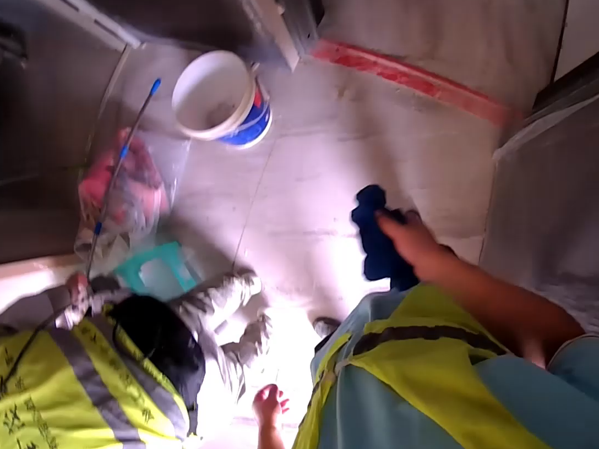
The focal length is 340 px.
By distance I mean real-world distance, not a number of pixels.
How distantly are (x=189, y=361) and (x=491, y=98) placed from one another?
135.4cm

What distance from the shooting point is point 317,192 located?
4.287ft

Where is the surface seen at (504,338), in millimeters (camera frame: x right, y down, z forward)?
(251, 145, 349)

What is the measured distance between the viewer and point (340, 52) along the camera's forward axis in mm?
1251

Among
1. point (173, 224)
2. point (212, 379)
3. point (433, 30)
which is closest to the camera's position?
point (212, 379)

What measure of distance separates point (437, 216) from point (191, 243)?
3.422 feet

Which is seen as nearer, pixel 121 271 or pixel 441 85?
pixel 121 271

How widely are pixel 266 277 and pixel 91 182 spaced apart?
869 millimetres

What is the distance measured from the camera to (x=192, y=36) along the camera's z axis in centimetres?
130.9

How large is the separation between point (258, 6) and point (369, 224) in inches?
30.03

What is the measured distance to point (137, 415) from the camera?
0.466 metres

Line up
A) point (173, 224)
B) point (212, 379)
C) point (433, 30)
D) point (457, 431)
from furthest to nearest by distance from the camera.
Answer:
point (173, 224), point (433, 30), point (212, 379), point (457, 431)

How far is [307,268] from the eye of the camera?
1.350 m

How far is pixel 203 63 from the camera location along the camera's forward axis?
40.76 inches

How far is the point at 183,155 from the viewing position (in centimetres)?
142.0

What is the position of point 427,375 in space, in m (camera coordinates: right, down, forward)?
(0.109, 0.136, 0.264)

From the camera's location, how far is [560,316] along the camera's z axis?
0.324m

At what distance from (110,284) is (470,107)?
143.2 centimetres

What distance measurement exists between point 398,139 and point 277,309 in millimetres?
838

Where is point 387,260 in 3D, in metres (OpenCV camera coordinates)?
(0.133, 0.055, 0.496)

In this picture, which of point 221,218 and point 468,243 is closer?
point 468,243

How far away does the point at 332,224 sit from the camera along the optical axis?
4.255 feet

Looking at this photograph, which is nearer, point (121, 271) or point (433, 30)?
point (121, 271)
